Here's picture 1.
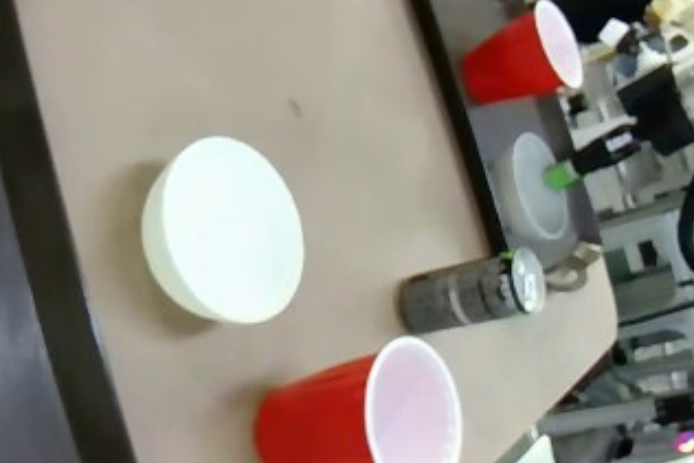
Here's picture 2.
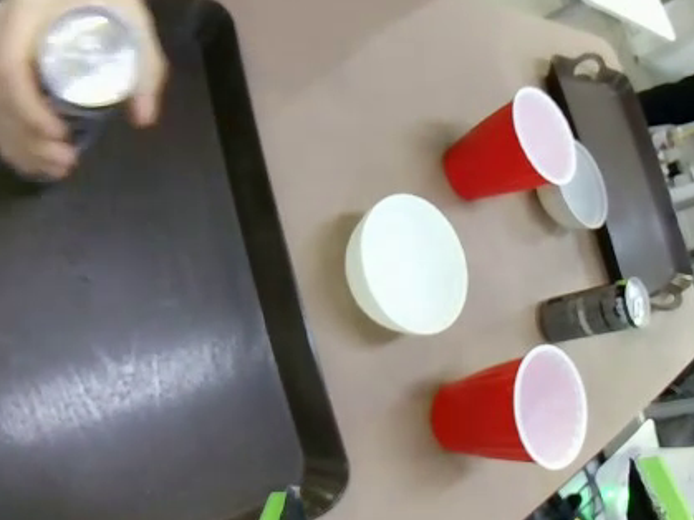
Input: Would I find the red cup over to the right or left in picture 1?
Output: right
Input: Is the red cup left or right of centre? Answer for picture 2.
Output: right
